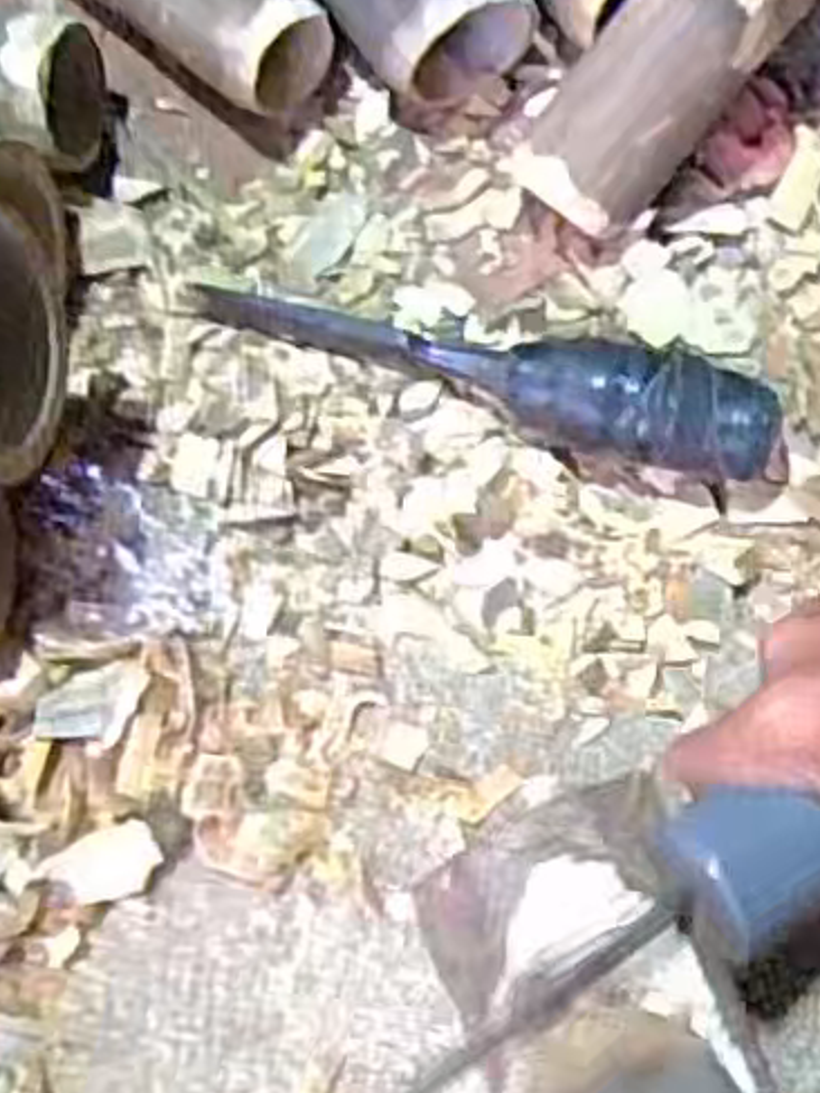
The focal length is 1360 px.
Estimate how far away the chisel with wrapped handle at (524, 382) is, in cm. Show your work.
Edge pixels: (191, 295), (781, 440)
Real size ≈ 20.3 cm
Apparent size = sqrt((781 - 191)^2 + (440 - 295)^2) = 608 px
Depth = focal length * real size / apparent size = 1360 * 20.3 / 608 = 45.4 cm
